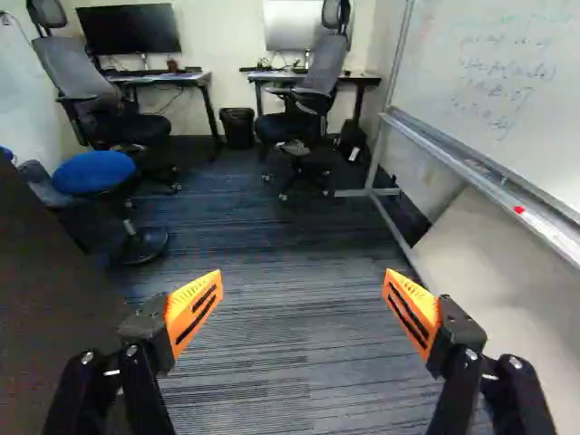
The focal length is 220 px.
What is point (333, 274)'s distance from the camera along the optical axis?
123.0cm

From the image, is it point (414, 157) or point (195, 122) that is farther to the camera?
point (195, 122)

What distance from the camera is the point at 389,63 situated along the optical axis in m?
1.89

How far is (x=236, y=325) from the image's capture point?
1.00 metres

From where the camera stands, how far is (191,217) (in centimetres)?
158.8

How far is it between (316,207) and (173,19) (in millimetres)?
2132

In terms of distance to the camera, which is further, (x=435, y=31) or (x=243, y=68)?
(x=243, y=68)

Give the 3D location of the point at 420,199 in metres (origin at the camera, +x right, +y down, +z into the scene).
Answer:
(0.843, -0.181, 1.474)

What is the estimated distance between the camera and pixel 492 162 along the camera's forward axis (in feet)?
2.24

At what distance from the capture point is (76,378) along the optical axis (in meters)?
0.09

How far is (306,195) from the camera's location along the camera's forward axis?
183.5 centimetres

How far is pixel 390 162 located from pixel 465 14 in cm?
118.6

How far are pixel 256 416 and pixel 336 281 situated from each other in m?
0.68

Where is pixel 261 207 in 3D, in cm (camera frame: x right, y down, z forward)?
(-28.7, -14.3, 169.4)

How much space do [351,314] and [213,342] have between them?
0.65 m

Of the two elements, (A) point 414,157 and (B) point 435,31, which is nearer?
(B) point 435,31

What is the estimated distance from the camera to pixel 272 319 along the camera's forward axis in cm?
103.0

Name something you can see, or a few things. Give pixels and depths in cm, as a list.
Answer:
- door (51, 316): 50.0 cm
- blue stool (95, 171): 95.6 cm
- bin (236, 127): 243.3 cm
